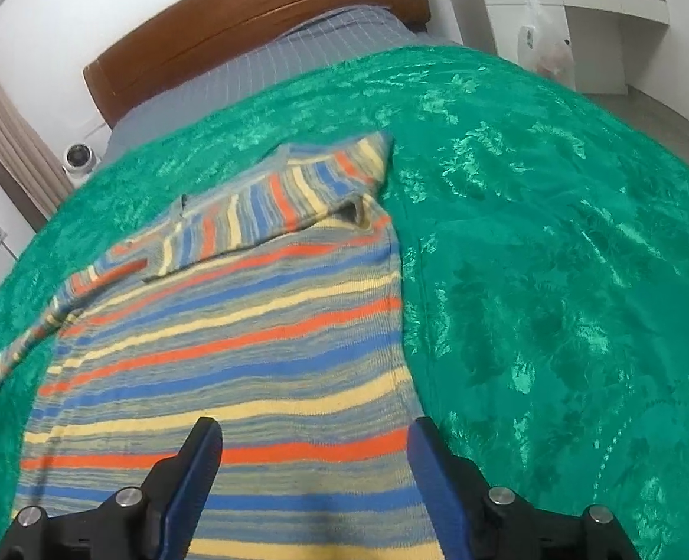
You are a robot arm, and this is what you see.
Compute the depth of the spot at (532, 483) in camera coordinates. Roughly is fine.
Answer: about 5 inches
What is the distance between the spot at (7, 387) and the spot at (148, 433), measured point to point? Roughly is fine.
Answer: about 13 inches
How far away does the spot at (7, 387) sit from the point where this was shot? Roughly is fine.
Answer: about 12 inches
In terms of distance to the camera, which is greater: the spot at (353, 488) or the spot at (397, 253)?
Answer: the spot at (397, 253)
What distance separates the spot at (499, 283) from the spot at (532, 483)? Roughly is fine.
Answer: about 5 inches
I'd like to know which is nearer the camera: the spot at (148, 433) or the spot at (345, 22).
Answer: the spot at (148, 433)
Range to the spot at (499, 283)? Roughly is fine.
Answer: about 8 inches
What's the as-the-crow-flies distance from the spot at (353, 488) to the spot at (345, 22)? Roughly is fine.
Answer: about 65 inches
